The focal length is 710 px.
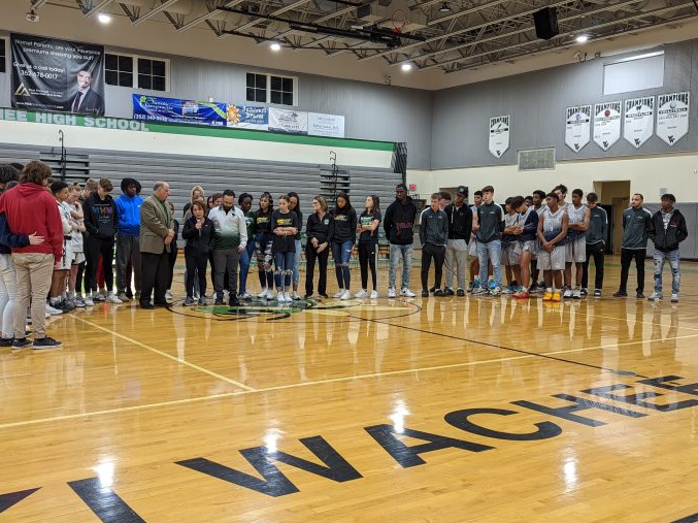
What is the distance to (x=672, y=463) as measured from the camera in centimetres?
337

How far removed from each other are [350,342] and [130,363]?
198 centimetres

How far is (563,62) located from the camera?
2326 cm

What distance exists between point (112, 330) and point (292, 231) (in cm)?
294

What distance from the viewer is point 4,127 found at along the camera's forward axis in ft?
61.4

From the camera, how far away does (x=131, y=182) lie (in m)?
8.89

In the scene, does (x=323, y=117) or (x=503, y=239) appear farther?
(x=323, y=117)

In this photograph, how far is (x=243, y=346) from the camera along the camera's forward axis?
20.5 ft

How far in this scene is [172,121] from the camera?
70.1 ft

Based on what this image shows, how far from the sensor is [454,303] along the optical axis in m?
9.62

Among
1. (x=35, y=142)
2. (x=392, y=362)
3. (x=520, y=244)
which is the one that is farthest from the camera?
(x=35, y=142)

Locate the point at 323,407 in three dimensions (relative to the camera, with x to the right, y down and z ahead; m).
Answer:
(-0.16, 0.88, 4.27)

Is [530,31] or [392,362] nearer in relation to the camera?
[392,362]

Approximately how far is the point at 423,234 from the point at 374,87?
16493mm

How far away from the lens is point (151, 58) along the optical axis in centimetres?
2122

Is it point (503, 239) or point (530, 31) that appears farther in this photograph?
point (530, 31)

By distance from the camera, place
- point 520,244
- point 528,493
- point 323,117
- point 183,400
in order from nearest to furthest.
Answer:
point 528,493
point 183,400
point 520,244
point 323,117

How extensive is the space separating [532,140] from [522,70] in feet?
8.38

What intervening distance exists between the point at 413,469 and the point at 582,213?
300 inches

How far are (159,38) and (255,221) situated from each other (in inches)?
536

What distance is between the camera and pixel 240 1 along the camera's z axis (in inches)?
681

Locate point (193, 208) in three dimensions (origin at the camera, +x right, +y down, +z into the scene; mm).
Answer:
(-1903, -643, 8665)

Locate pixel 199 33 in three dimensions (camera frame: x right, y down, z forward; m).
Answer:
(-4.59, -6.99, 21.75)
